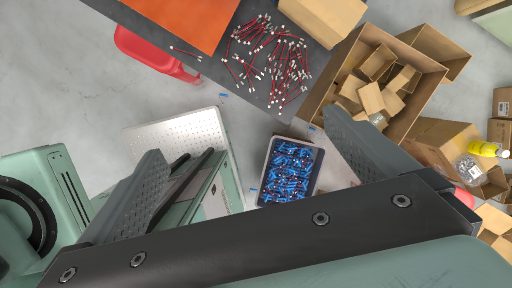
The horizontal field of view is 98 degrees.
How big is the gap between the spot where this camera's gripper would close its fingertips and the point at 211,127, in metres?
1.116

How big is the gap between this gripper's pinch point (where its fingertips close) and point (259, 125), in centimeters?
124.9

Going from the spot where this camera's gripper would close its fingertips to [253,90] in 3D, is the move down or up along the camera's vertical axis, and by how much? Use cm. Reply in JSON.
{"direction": "up", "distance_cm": 14.6}

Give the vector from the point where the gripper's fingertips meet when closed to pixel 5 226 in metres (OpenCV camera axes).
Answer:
(-0.336, 0.116, 0.155)

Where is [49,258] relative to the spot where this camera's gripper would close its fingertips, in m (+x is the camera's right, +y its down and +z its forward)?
(-0.298, 0.173, 0.179)

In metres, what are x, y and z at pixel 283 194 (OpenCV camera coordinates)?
(0.152, 0.279, 1.233)

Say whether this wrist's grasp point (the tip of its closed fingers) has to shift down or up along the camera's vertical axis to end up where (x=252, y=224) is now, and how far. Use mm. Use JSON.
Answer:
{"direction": "down", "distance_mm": 25}

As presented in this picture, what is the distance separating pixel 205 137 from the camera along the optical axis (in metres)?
1.251

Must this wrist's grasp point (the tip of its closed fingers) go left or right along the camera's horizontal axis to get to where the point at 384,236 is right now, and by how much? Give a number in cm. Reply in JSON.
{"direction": "right", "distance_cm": 3.8}

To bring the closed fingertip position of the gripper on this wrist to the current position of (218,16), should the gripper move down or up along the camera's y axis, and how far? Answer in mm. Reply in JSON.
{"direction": "up", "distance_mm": 308}

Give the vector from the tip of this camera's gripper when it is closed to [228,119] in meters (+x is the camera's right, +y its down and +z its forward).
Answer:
(-0.162, -0.150, 1.237)

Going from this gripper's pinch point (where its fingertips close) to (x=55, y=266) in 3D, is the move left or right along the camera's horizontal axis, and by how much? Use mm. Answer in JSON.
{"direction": "left", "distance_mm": 50}

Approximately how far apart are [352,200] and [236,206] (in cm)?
108.7

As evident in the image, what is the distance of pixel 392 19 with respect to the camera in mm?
1265

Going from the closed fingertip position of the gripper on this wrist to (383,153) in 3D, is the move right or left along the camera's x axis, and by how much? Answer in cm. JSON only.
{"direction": "right", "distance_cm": 6.1}

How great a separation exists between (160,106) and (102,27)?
0.537 m

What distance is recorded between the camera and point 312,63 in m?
0.606

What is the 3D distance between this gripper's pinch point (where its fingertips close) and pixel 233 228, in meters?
0.094

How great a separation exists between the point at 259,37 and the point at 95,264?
61.6 cm

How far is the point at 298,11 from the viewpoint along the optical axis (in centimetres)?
51.0
